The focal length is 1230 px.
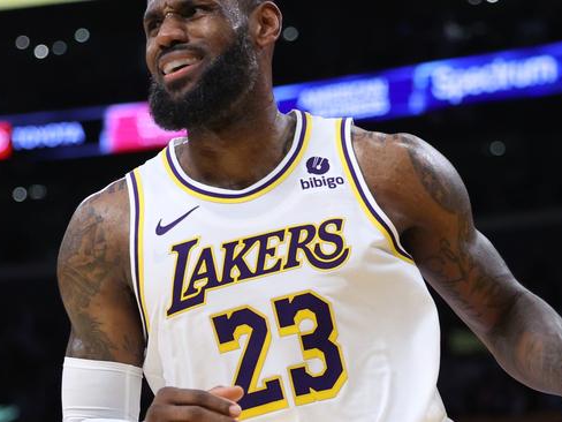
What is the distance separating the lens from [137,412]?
9.76 feet

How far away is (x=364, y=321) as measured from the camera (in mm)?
2790

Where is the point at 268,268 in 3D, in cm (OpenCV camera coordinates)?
(-3, 13, 280)

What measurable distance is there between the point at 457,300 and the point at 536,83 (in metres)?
8.22

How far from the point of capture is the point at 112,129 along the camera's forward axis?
12.3 meters

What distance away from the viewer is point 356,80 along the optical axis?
11479 millimetres

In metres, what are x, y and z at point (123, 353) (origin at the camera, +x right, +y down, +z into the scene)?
(-0.37, 0.34, 2.92)

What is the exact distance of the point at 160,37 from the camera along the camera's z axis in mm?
2928

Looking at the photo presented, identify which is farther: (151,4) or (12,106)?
(12,106)

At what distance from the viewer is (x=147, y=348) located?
9.57 ft

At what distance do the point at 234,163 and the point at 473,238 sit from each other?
0.61 metres

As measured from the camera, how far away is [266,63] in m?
3.15

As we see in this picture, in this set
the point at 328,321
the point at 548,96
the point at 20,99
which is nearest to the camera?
the point at 328,321

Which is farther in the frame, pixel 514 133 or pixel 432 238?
pixel 514 133

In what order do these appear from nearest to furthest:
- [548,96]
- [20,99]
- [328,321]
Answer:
[328,321] → [548,96] → [20,99]

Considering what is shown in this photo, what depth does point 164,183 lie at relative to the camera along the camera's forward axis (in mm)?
3029

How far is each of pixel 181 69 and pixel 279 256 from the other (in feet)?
1.67

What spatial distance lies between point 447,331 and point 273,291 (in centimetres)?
950

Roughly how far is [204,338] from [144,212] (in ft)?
1.22

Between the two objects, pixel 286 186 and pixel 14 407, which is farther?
pixel 14 407

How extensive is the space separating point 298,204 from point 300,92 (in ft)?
28.7

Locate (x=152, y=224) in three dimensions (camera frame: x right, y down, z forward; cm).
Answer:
(-31, 3, 294)

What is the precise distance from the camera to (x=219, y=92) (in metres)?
2.95
